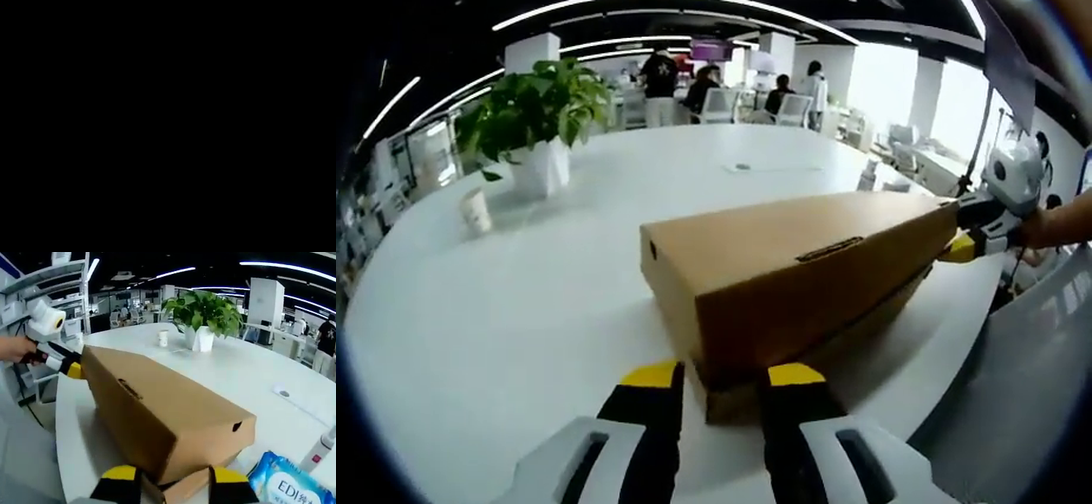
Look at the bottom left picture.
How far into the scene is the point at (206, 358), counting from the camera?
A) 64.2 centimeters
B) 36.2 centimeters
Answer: A
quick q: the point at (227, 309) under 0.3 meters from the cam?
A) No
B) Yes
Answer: A
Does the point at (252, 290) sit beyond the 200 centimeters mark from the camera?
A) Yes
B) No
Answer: A
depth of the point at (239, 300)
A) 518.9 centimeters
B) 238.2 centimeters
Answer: A
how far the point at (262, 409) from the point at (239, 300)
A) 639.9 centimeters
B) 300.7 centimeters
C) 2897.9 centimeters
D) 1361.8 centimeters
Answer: A
